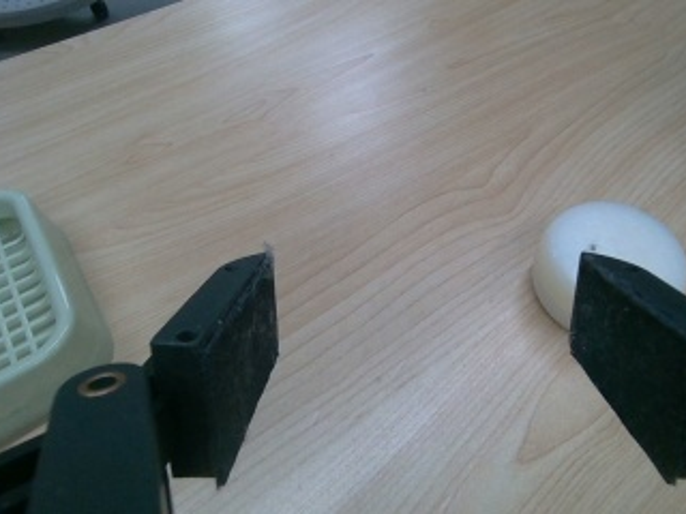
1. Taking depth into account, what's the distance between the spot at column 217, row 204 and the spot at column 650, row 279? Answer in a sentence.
The straight-line distance between the spot at column 217, row 204 and the spot at column 650, row 279 is 24.5 centimeters.
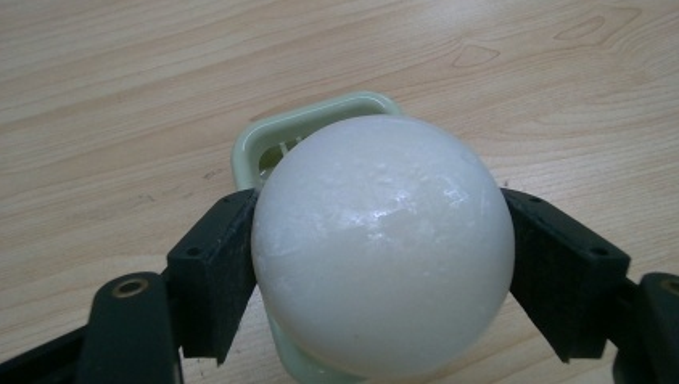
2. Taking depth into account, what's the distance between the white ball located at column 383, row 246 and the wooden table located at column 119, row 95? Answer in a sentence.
The straight-line distance between the white ball located at column 383, row 246 and the wooden table located at column 119, row 95 is 21.1 centimeters.
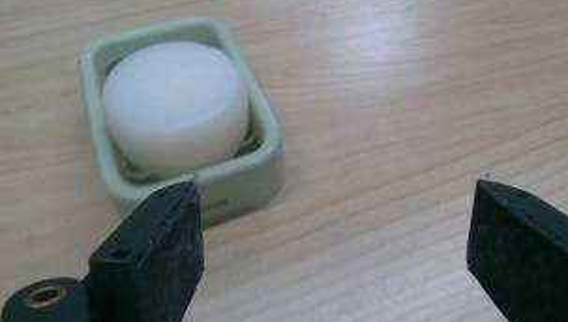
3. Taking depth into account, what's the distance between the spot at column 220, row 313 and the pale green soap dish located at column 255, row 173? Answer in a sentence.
The straight-line distance between the spot at column 220, row 313 and the pale green soap dish located at column 255, row 173 is 6.4 centimeters.
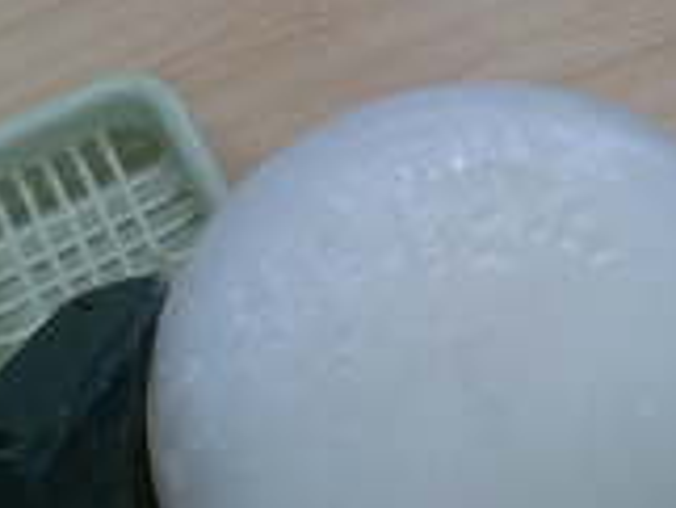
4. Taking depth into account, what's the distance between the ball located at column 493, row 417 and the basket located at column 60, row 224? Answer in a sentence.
The straight-line distance between the ball located at column 493, row 417 and the basket located at column 60, row 224 is 20.8 centimeters.
